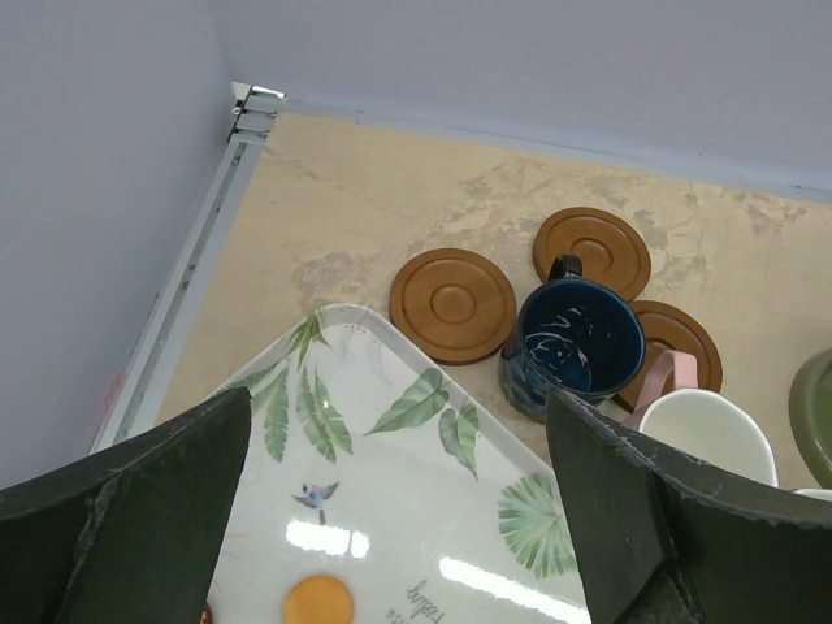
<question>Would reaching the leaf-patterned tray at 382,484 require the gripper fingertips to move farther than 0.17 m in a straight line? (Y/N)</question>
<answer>Y</answer>
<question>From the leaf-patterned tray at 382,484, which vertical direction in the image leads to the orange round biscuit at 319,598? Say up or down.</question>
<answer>down</answer>
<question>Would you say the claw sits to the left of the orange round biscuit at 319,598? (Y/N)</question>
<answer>N</answer>
